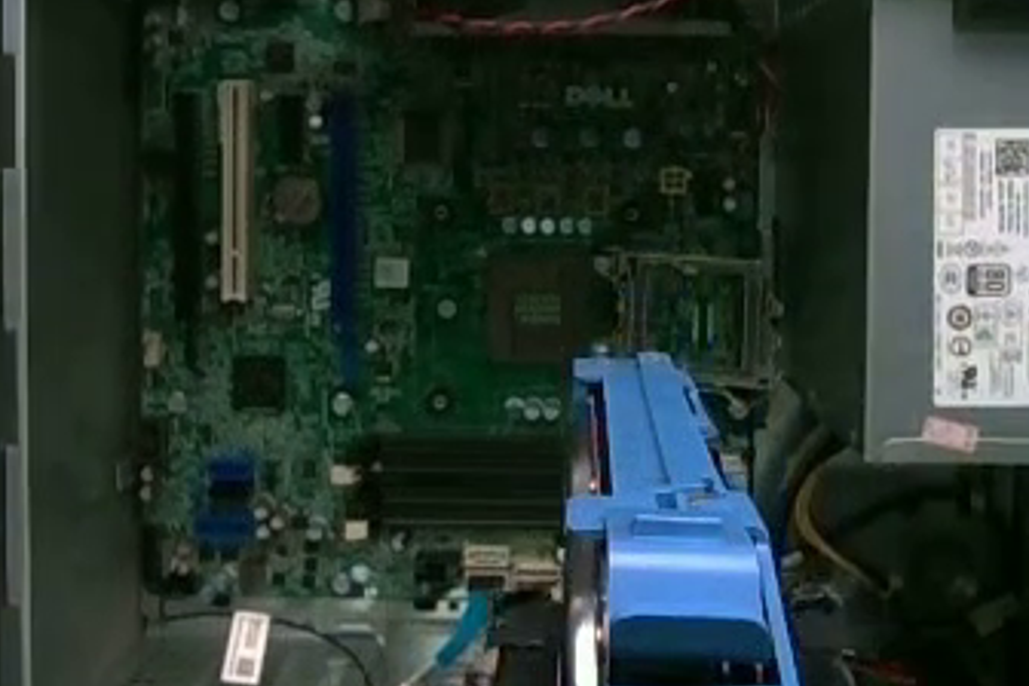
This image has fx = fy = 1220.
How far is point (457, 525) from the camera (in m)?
0.48
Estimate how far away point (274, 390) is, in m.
0.48
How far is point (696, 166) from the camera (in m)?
0.48
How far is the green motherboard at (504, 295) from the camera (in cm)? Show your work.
Actual span ≈ 24.6 cm
Edges: (145, 295), (770, 295)
Apparent span = 770 - 145 = 625 px
Distance from the camera = focal length * actual span / apparent span = 1220 * 24.6 / 625 = 48.0 cm
